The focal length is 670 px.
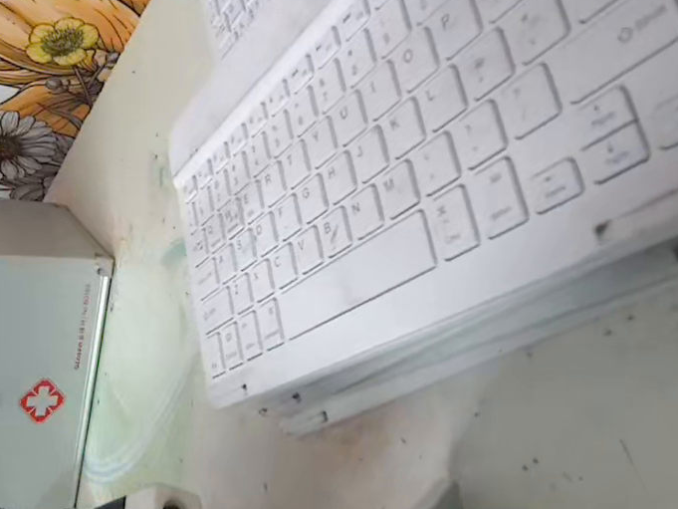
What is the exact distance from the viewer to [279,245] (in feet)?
0.958

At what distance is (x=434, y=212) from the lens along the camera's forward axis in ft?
0.742

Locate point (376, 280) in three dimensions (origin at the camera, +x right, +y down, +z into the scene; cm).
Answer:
(1.1, 0.9, 24.5)

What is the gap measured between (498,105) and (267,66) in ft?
0.404

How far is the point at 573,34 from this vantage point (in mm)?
195

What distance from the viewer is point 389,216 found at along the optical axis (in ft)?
0.791

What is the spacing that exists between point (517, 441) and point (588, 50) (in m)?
0.125

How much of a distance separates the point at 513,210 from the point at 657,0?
5.7cm

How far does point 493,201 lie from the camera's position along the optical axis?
0.210m

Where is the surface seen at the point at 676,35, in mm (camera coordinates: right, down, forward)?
(74, -47, 175)

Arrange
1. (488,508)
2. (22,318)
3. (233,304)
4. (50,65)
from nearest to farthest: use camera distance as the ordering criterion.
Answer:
(488,508)
(233,304)
(22,318)
(50,65)

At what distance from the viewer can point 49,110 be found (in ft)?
2.024

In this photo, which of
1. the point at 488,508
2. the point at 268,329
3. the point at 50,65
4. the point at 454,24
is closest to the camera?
the point at 454,24

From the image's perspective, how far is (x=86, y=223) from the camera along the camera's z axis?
0.588 m

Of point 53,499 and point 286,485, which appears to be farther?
point 53,499

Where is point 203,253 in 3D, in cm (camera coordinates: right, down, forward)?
(-7.1, 0.0, 33.6)

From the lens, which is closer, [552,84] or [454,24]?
[552,84]

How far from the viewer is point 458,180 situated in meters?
0.221

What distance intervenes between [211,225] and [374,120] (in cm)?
11.5

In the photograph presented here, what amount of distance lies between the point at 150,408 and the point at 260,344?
0.216 m

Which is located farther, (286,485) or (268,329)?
(286,485)

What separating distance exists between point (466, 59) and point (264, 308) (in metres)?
0.130

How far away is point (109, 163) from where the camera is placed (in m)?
0.548
